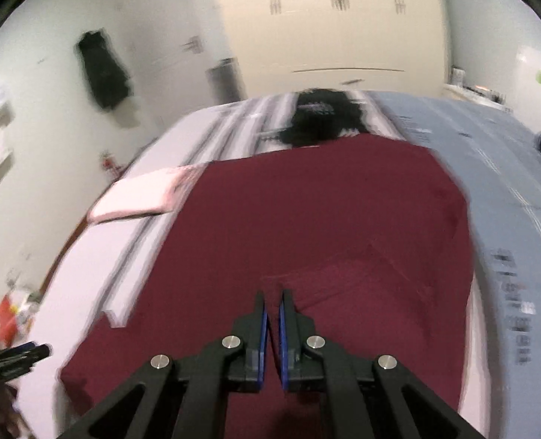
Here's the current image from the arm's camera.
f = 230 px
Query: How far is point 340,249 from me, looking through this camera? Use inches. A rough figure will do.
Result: approximately 11 in
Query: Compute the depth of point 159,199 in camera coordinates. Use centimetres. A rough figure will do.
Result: approximately 49 cm
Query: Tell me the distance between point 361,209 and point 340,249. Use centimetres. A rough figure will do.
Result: approximately 9 cm
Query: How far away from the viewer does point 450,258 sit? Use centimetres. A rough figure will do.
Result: approximately 22 cm
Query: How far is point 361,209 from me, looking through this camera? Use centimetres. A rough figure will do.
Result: approximately 33 cm
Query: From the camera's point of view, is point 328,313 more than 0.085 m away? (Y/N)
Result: Y
